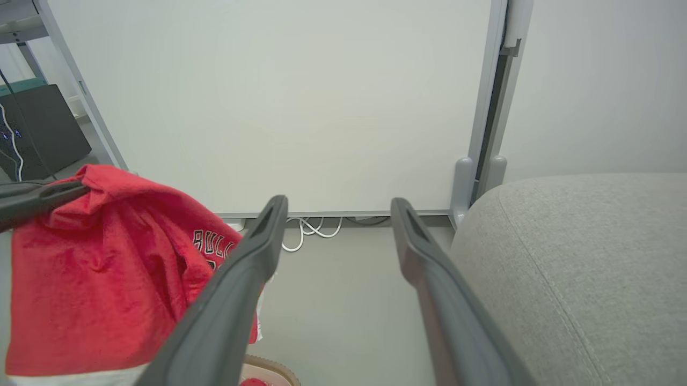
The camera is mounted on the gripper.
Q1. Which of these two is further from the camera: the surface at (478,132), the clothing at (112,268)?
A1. Looks like the surface at (478,132).

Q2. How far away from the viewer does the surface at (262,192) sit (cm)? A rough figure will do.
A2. 77 cm.

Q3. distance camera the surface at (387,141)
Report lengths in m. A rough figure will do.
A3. It's roughly 0.65 m from the lens.

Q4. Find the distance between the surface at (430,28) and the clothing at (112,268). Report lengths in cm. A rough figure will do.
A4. roughly 61 cm

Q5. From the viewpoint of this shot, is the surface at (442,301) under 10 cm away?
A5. yes

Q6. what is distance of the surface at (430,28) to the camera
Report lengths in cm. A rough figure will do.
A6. The surface at (430,28) sits about 51 cm away.

